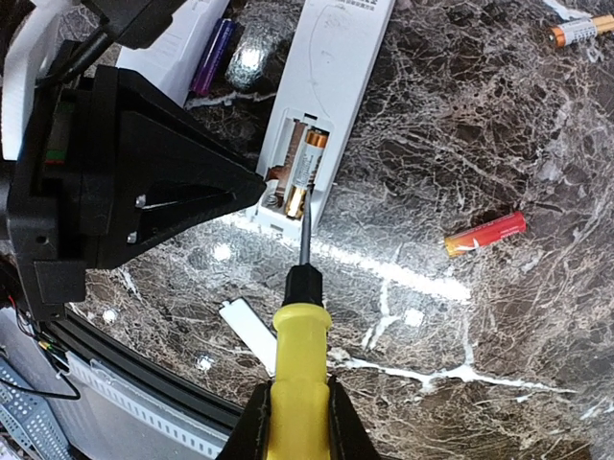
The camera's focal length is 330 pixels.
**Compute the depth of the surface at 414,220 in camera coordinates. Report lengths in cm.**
It's 15.9 cm away.

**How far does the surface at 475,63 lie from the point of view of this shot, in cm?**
The surface at 475,63 sits about 12.5 cm away.

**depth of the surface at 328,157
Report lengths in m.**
It's roughly 0.143 m from the lens.

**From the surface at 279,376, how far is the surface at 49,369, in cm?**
Around 50.5 cm.

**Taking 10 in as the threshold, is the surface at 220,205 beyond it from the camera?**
no

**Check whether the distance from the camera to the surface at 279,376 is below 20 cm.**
yes

